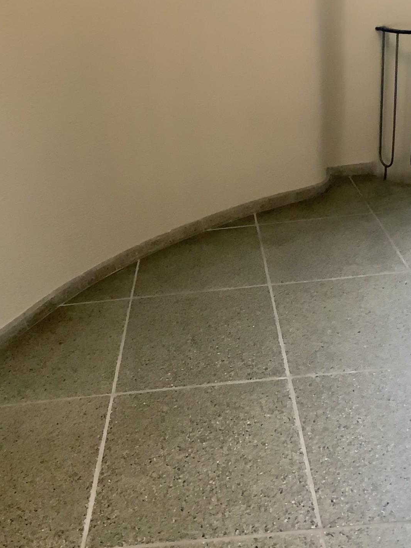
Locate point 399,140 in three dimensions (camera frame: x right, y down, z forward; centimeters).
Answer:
(128, -88, 404)

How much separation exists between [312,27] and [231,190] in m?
1.02

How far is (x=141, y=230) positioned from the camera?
336 cm

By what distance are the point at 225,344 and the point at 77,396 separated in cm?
63

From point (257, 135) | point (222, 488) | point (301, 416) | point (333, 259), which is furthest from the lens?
point (257, 135)

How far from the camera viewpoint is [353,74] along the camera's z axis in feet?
12.6

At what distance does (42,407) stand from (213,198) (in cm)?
173

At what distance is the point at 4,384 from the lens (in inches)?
97.9

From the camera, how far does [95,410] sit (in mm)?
2272

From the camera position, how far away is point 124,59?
2.99 m

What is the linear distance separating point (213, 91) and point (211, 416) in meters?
1.91

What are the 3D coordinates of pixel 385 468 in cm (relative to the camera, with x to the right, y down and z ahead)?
(55, 60, 187)

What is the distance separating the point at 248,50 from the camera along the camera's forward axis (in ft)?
11.0

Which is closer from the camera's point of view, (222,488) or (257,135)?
(222,488)

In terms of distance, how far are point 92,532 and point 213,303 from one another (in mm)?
1299

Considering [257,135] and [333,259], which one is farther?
[257,135]

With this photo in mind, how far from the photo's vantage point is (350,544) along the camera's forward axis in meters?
1.65

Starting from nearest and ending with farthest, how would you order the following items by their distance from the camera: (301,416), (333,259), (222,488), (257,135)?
(222,488) → (301,416) → (333,259) → (257,135)

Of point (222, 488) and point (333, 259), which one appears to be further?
point (333, 259)

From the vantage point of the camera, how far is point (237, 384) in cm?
232

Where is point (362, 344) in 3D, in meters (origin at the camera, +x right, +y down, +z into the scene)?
(0.63, 0.28, 2.45)

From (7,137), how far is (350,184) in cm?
231

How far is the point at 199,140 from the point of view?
11.2 ft
